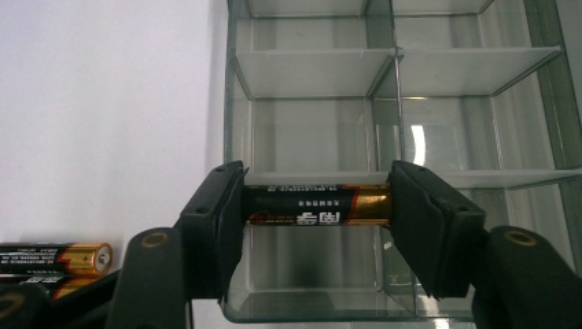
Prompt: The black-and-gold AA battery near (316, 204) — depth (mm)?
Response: The depth is 84 mm.

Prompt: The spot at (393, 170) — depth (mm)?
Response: Looks like 88 mm.

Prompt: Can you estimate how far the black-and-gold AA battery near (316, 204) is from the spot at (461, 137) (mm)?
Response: About 105 mm apart.

